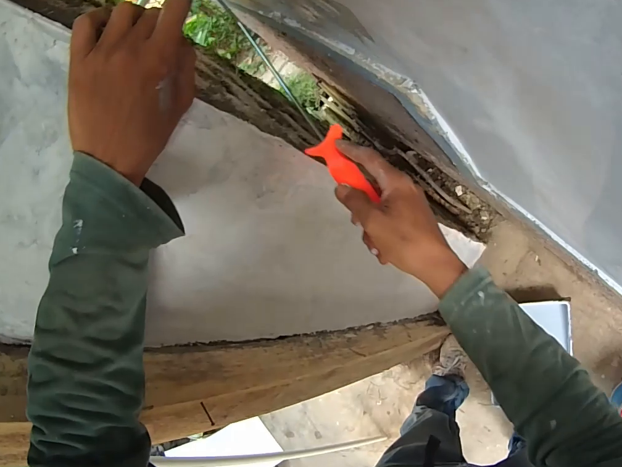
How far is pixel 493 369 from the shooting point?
291 millimetres

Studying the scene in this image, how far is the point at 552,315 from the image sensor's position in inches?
38.19

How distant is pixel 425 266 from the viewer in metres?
0.32

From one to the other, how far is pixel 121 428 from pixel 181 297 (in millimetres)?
188

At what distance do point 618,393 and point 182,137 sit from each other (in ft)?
4.21

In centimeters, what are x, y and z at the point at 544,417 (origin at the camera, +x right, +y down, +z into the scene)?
(18.8, 16.2, 25.1)

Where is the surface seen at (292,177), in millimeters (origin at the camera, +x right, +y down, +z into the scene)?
(-23, -63, 440)

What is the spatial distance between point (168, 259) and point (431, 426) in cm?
70.1

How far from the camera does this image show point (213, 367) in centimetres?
46.6

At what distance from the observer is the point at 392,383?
4.271 feet

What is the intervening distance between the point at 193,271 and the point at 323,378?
1.054 feet

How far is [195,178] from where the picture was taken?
356 mm

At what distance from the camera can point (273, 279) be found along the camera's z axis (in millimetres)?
525

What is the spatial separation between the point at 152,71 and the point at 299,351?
0.50 m

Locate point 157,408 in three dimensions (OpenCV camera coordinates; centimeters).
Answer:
(-17.9, 18.6, 36.4)

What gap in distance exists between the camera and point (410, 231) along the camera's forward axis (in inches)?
12.83

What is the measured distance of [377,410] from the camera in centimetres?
130.5

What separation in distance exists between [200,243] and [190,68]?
0.20 m
